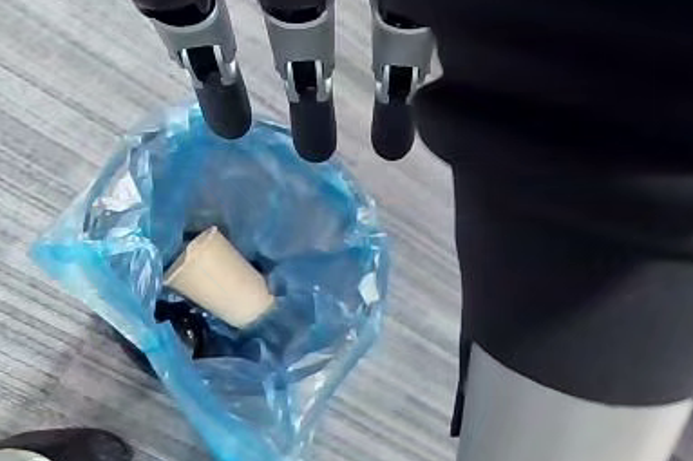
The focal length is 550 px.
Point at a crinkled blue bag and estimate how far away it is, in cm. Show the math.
Pixel: (303, 396)
Endpoints: (122, 142), (341, 382)
Size in pixels = √((341 - 122)² + (382 - 142)²) = 325 px
Physical size ≈ 28.2 cm
Distance from the camera = focal length × physical size / size in pixels = 550 × 28.2 / 325 = 47.7 cm
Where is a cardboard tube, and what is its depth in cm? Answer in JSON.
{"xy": [227, 279], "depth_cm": 51.5}
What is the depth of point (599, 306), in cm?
6.2
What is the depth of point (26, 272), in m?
0.59
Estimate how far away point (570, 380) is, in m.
0.07
